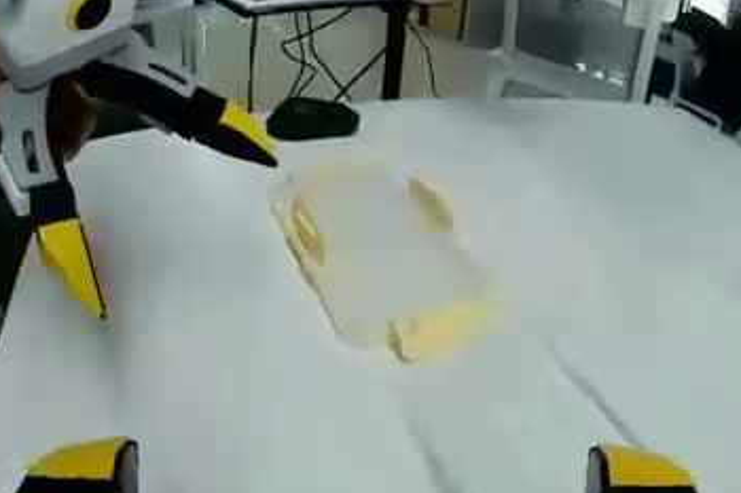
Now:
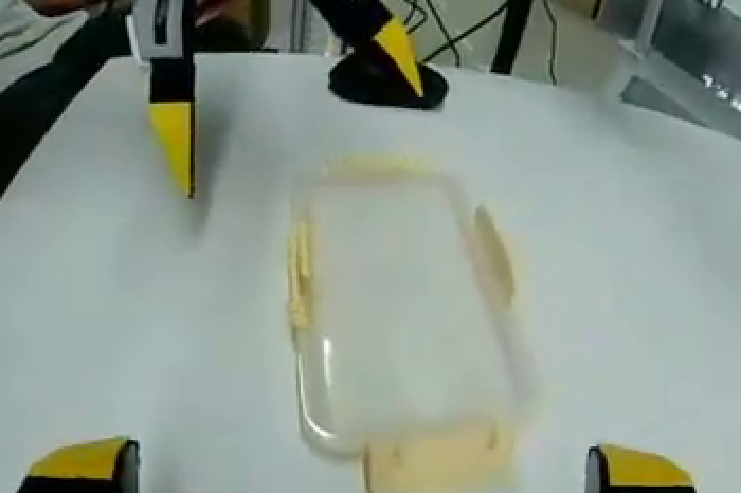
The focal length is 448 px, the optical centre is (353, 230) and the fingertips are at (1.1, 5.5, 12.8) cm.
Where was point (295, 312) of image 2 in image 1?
[308, 266]
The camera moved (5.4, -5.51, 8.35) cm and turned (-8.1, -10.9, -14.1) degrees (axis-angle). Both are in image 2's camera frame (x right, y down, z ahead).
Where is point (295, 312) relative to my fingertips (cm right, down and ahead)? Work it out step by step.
In image 1: (308, 266)
Lens distortion: small
With the camera's turn undone = (308, 266) rotated by (8.1, 10.9, 14.1) degrees = (393, 201)
Shift in y = 201 - 312 = -111 px
Pixels from centre = 201 - 230 = -29 px
Depth = (focal length * move down - pixels from centre * move ahead) / shift = (448 * (-5.51) - (-29) * 8.35) / (-111) = (-2468.48 - (-242.15)) / (-111) = -2226.33 / (-111) = 20.1 cm
Right of the camera = (x - centre x) * depth / focal length = (295 - 353) * 20.1 / 448 = -2.6 cm
Down from the camera = (y - centre y) * depth / focal length = (312 - 230) * 20.1 / 448 = 3.7 cm
Offset = (right, down, depth) - fingertips = (-2.6, 3.7, 20.1) - (1.1, 5.5, 12.8) = (-3.7, -1.8, 7.3) cm
Between the fingers? no
